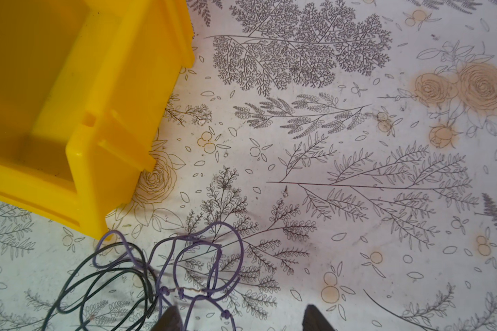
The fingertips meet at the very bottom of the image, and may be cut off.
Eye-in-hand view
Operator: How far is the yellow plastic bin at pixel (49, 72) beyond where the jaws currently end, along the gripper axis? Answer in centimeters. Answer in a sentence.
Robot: Projected onto the approach axis, the distance from the fingertips to the yellow plastic bin comes to 14.7 cm.
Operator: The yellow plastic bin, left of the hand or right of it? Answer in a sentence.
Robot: For alignment with the yellow plastic bin, the direction of travel is left.
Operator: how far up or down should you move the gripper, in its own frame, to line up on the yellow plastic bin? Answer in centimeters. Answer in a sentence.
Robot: In the gripper's frame, the yellow plastic bin sits relative to its pointing line, up or down, at 8.5 cm up.
